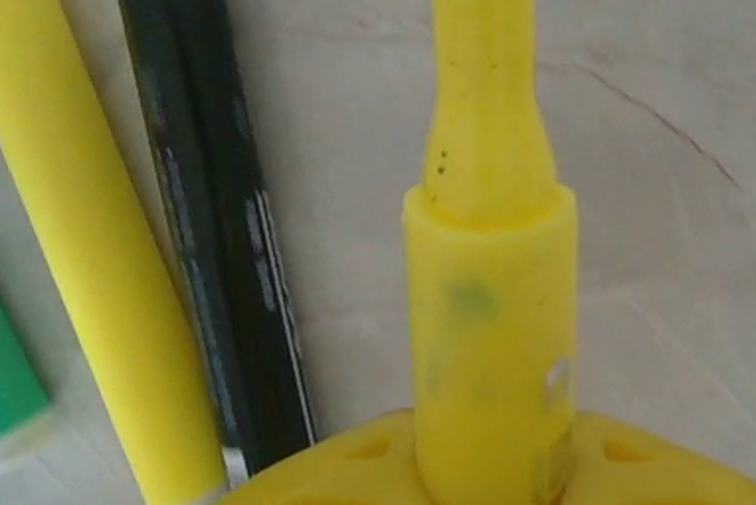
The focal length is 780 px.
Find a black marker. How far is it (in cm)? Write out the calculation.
Pixel: (173, 0)
Edges: (154, 146), (248, 125)
Span in pixels = √((248 − 154)² + (146 − 125)²) = 96 px
Actual span ≈ 1.3 cm
Depth = focal length × actual span / span in pixels = 780 × 1.3 / 96 = 10.6 cm
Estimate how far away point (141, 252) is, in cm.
12.0
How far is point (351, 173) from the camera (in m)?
0.12
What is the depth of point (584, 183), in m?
0.11
